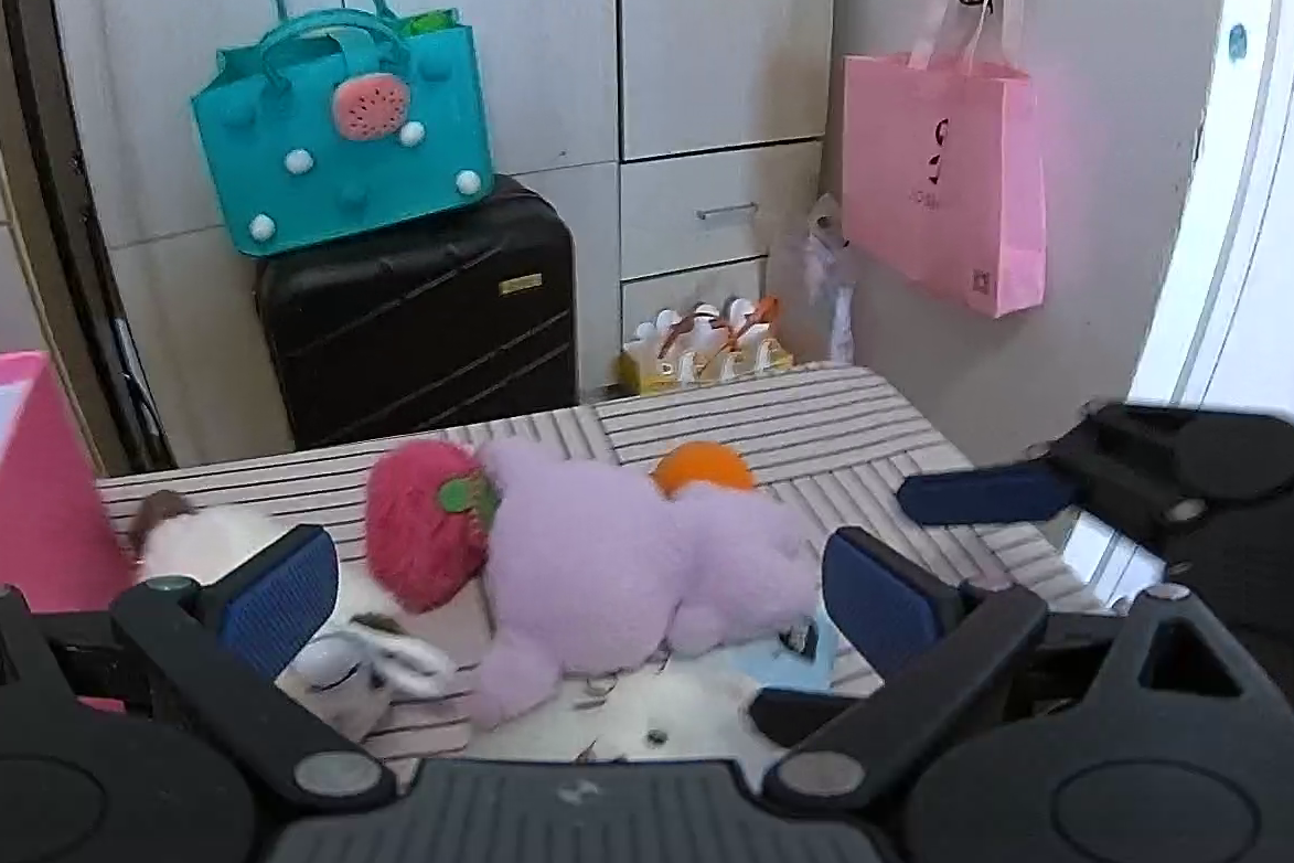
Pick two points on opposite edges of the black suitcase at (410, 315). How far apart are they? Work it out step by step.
True size: about 33.2 cm
Endpoints: (267, 344), (574, 282)
Size in the image = sqrt((574 - 267)^2 + (344 - 282)^2) = 313 px
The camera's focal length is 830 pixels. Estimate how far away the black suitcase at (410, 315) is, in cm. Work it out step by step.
Depth = focal length * true size / size in the image = 830 * 33.2 / 313 = 88.0 cm
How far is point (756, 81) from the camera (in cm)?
107.8
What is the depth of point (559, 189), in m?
1.069
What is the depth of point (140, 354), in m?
0.963
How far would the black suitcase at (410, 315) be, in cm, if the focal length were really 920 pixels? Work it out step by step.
Depth = focal length * true size / size in the image = 920 * 33.2 / 313 = 97.6 cm
